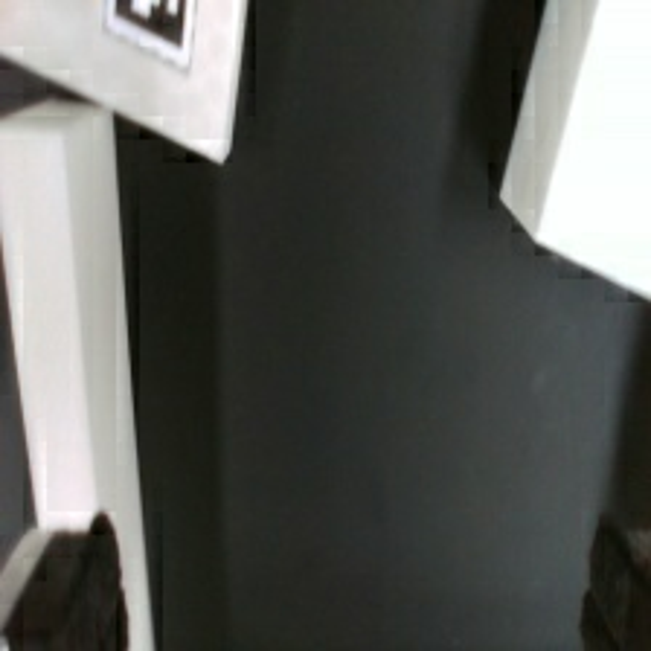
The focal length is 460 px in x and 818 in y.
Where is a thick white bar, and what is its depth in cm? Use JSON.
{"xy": [59, 219], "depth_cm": 12.6}
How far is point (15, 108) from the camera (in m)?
0.150
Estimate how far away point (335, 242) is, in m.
0.161
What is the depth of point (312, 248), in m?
0.162
